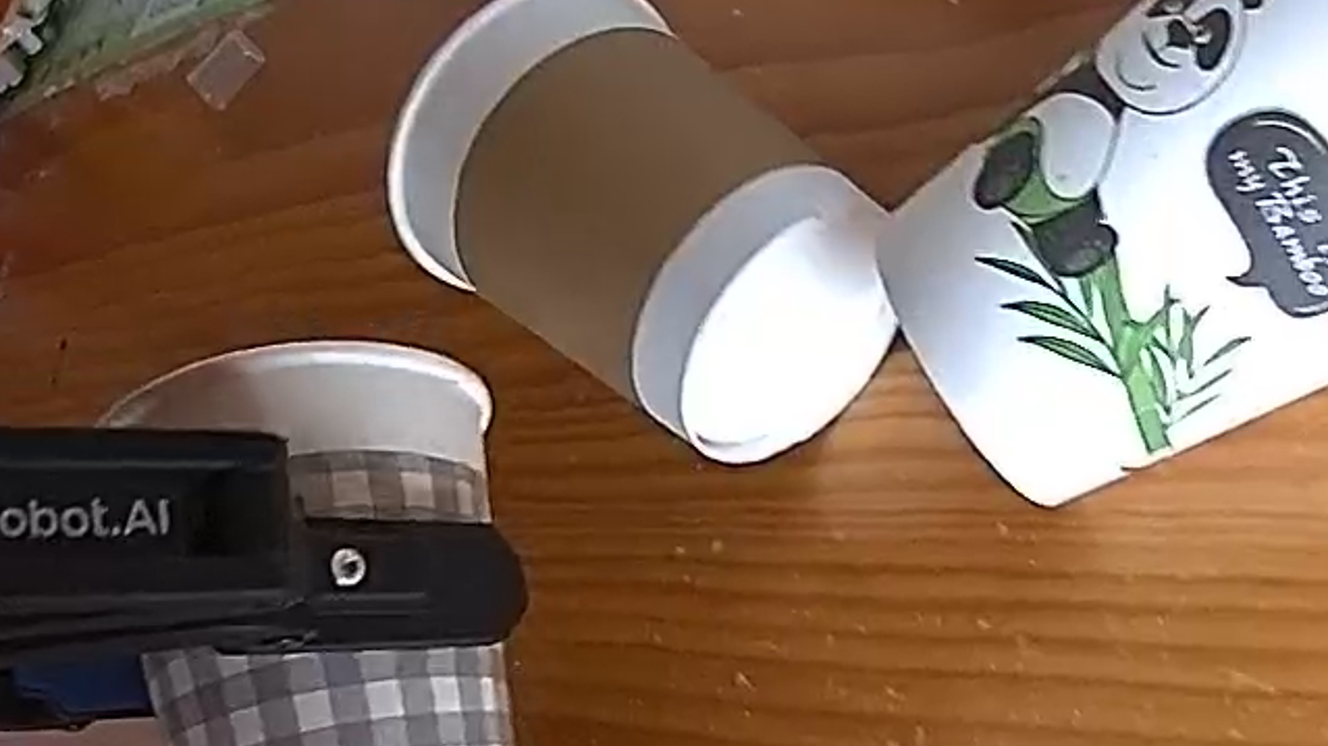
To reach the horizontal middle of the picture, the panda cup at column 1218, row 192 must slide left.
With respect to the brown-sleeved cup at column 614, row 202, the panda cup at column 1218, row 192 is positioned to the right in the frame.
